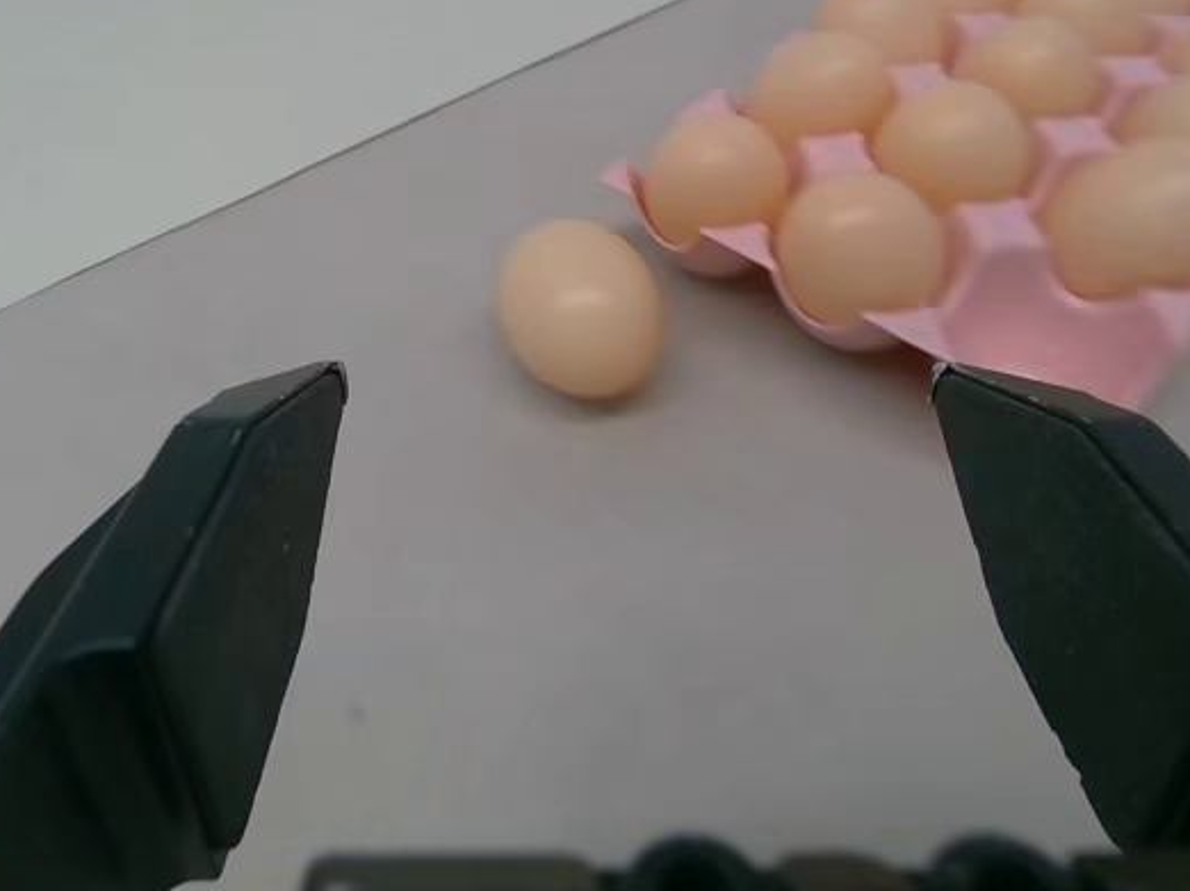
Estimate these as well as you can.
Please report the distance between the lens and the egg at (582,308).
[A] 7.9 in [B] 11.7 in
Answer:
A
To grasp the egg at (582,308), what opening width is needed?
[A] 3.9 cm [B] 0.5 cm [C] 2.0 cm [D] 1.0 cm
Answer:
A
